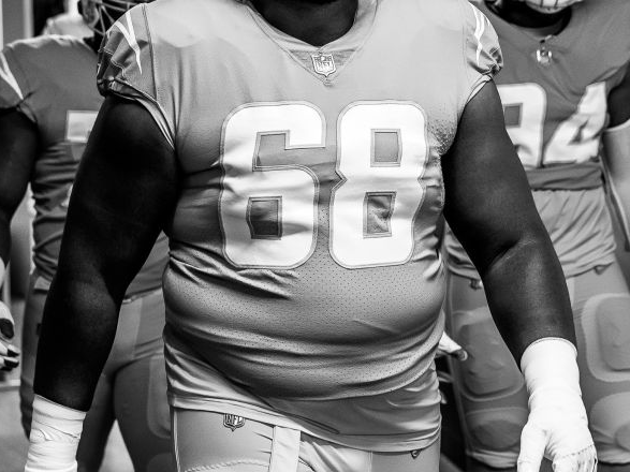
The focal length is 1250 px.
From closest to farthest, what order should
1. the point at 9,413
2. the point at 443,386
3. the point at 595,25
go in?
the point at 595,25 < the point at 443,386 < the point at 9,413

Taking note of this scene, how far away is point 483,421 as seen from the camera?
2.71 metres

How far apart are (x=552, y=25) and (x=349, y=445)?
1.58 meters

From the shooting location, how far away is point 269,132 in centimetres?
155

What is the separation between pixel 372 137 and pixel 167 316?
0.38 m

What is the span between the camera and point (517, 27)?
2.84 metres

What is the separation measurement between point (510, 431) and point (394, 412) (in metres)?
1.13

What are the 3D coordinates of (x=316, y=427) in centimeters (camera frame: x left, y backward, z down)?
(0, -158, 24)

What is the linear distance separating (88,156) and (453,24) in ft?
1.68

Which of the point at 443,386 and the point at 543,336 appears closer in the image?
the point at 543,336

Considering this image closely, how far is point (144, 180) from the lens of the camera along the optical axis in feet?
5.20

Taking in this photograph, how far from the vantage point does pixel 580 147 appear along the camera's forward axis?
279cm

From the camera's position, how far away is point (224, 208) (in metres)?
1.57

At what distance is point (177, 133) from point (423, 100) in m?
0.31

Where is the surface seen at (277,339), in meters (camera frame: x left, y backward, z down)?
(0.05, -1.56, 0.13)

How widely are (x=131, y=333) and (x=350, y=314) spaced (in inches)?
45.8

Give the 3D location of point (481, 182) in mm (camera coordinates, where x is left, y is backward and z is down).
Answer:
(-221, -1647, -70)

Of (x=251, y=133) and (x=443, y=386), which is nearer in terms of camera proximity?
(x=251, y=133)

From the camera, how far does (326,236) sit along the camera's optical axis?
1565mm

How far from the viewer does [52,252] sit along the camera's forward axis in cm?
285

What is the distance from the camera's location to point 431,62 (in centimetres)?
162

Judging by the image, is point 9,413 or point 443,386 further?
point 9,413

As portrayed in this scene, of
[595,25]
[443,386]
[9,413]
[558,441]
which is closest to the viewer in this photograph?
[558,441]
